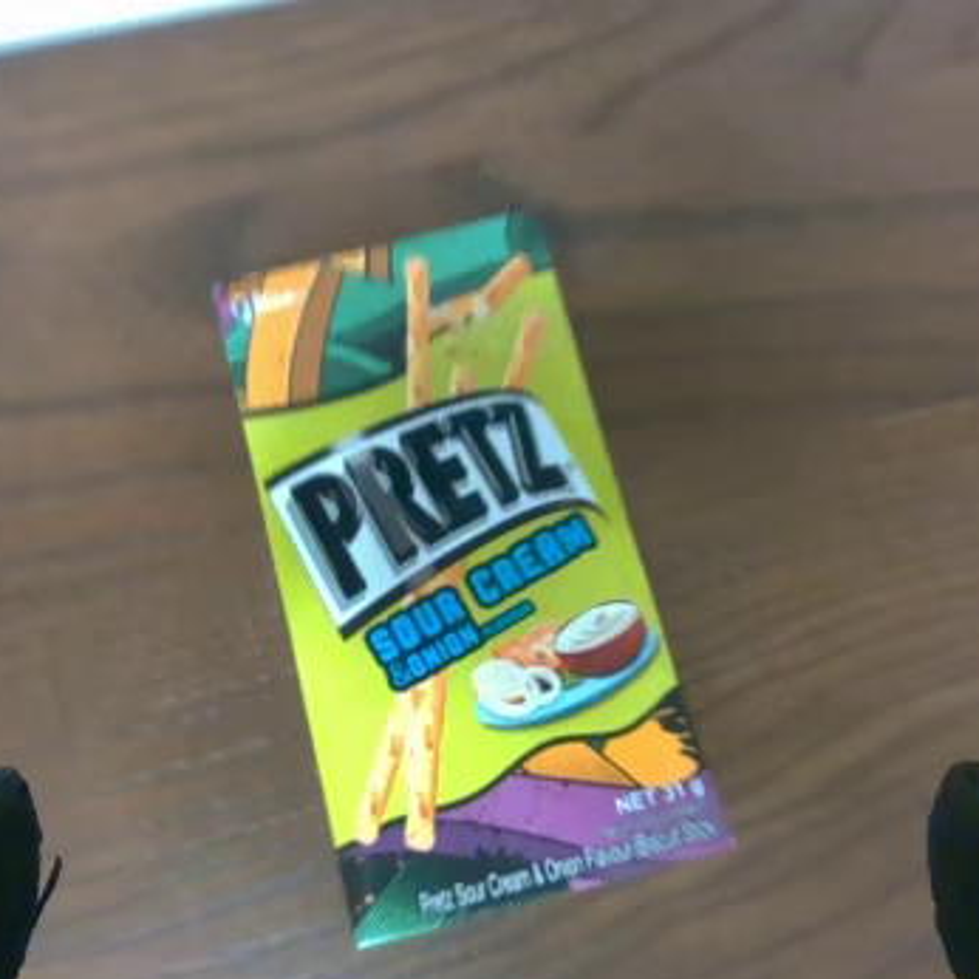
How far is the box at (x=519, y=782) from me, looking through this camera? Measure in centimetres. 18.5
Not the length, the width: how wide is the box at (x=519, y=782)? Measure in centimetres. 7.5
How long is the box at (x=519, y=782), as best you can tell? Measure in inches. 5.8
